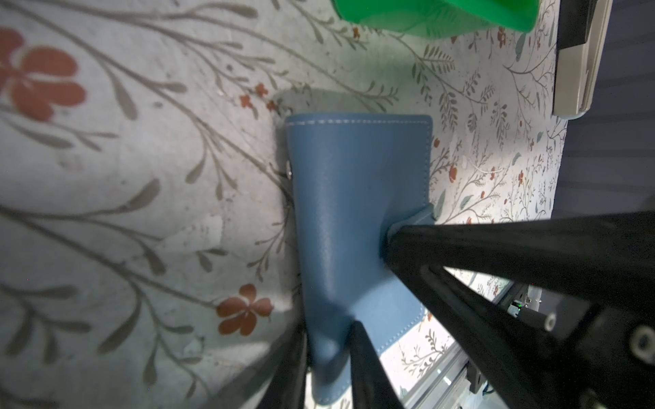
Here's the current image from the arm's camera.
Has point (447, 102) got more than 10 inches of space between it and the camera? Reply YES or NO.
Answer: NO
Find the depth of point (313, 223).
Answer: 2.9 inches
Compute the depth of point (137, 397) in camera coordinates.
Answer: 2.5 inches
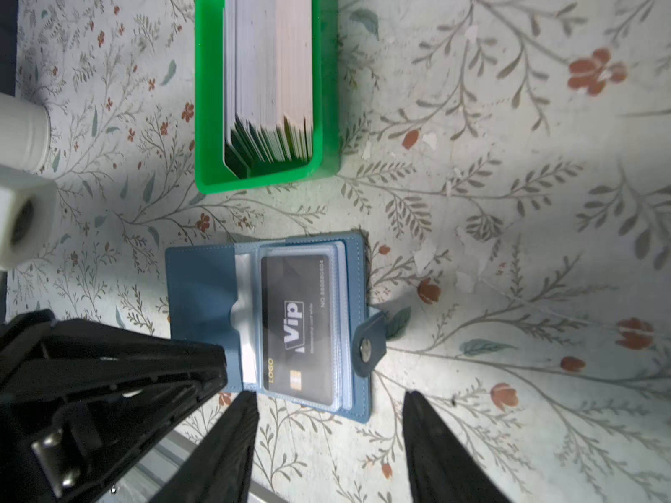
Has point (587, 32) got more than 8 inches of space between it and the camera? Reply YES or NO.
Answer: NO
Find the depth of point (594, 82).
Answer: 4.8 inches
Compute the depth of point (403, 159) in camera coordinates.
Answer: 6.3 inches
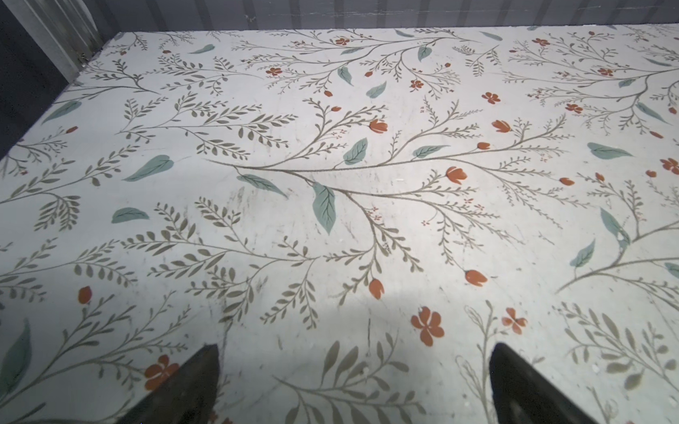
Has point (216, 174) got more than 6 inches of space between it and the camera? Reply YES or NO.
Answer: YES
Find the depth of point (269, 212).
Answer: 7.1 inches
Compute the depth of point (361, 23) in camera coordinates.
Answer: 14.1 inches
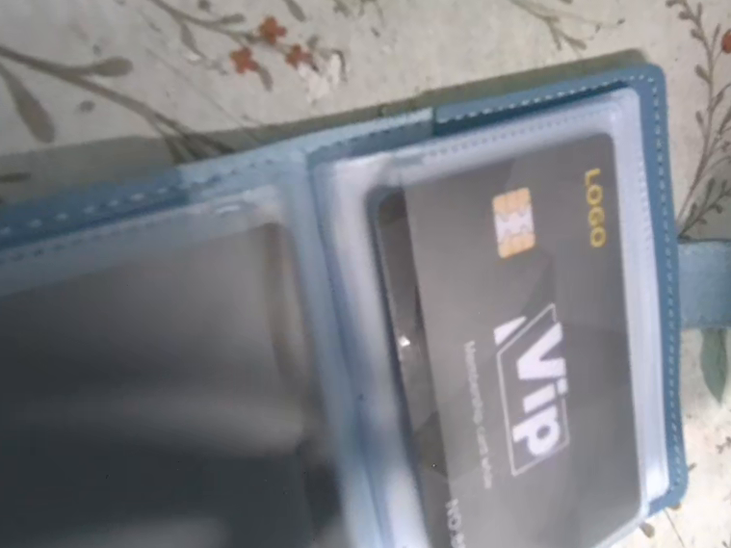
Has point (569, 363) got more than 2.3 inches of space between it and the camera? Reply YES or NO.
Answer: YES
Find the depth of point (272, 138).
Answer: 4.2 inches
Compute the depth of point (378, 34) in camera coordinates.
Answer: 4.3 inches
